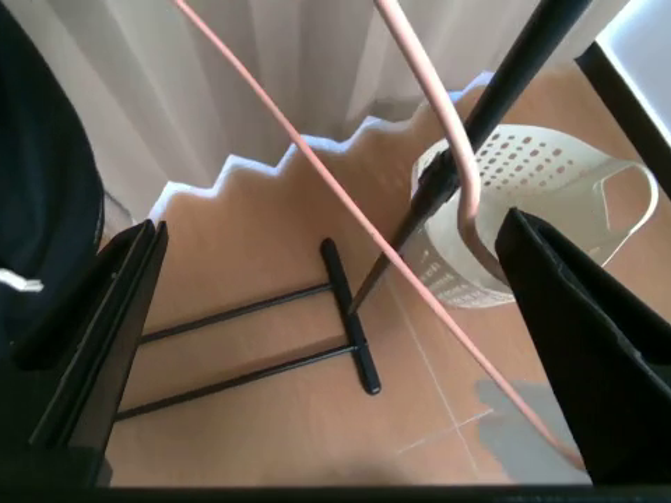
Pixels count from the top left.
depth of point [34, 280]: 40.1 cm.
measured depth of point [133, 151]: 96.9 cm.
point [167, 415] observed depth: 108.7 cm.
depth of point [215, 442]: 107.7 cm.
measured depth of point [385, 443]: 110.4 cm.
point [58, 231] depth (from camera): 40.5 cm.
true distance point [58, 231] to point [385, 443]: 92.5 cm.
